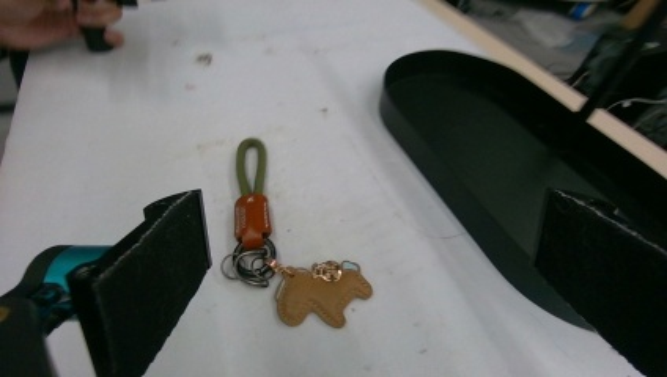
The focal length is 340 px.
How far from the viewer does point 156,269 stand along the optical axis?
68 mm

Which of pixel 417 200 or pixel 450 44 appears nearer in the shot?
pixel 417 200

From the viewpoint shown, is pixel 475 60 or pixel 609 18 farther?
pixel 609 18

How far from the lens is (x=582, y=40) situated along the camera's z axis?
200.0cm

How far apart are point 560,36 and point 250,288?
2479 mm

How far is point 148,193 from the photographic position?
243 mm

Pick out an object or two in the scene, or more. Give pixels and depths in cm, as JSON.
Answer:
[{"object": "tan animal-shaped charm", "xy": [323, 297], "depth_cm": 20.2}]

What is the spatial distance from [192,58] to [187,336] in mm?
299

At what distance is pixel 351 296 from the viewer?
0.204 m

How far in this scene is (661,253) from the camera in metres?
0.060

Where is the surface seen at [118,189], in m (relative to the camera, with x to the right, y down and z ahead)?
(-0.154, 0.001, 0.244)

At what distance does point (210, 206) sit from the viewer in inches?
9.45

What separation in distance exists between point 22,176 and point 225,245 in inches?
6.43

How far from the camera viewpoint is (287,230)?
0.759 ft

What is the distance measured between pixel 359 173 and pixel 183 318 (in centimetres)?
15.7

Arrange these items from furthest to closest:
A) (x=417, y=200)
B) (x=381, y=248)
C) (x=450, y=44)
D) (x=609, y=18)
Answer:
(x=609, y=18) > (x=450, y=44) > (x=417, y=200) > (x=381, y=248)

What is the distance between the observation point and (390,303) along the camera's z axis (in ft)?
0.664

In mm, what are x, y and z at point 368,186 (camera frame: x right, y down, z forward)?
(28, -1, 263)
